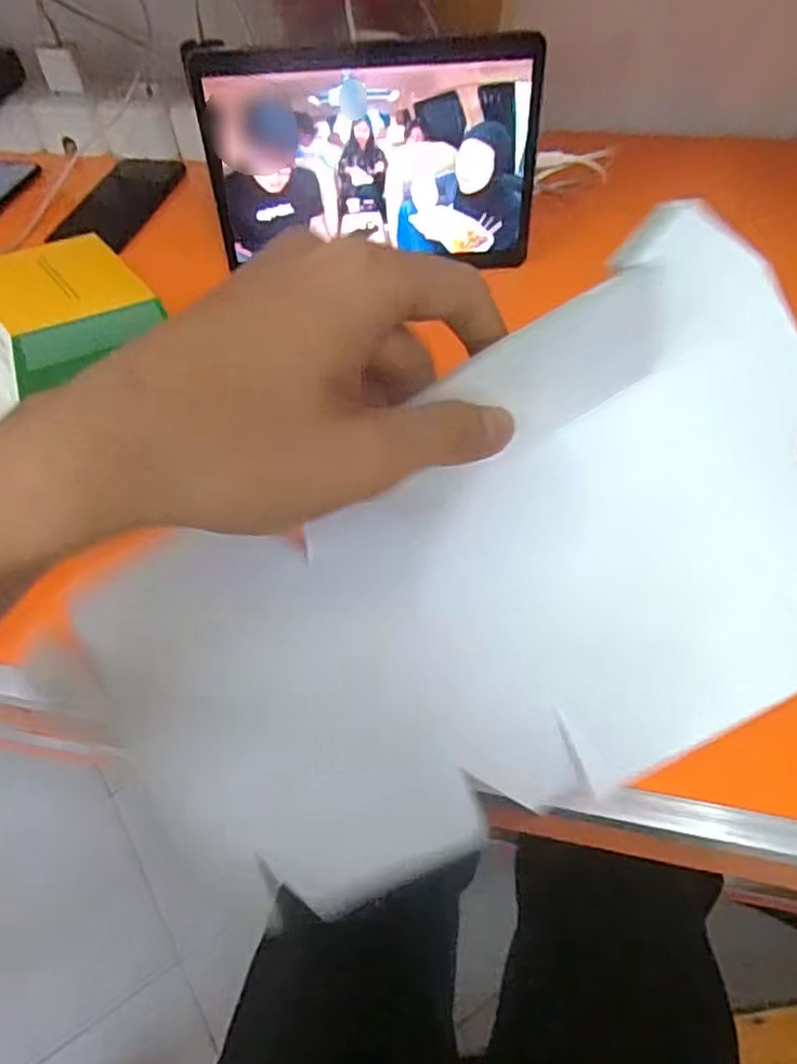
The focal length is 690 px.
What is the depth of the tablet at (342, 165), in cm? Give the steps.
Edge pixels: (202, 149), (536, 149)
True size ≈ 25.9 cm
Size in pixels = 536 - 202 = 334 px
Depth = focal length × true size / size in pixels = 690 × 25.9 / 334 = 53.5 cm
